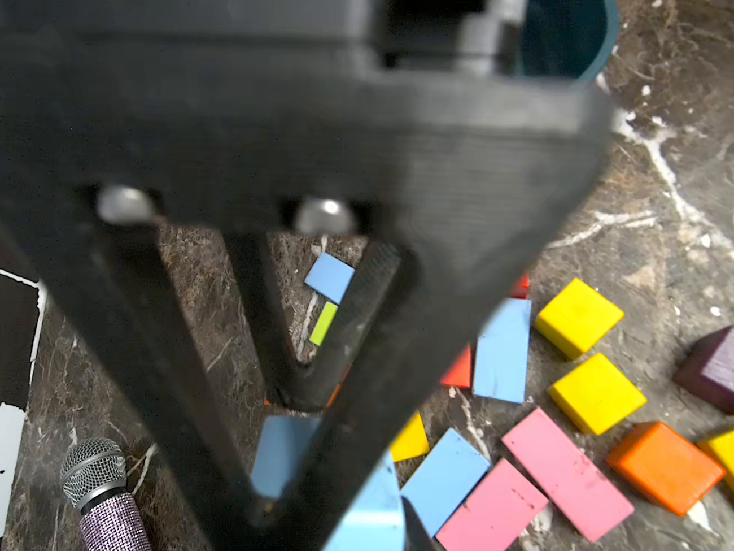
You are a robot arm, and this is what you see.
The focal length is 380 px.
Someone behind the camera has a finger on the broader blue block located at 453,468. Should I tell them to slide it left or right to reach the pink bar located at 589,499?

right

Should a gripper that must stay clear of the broader blue block located at 453,468 avoid moving left from the pink bar, as seen by the camera?

yes

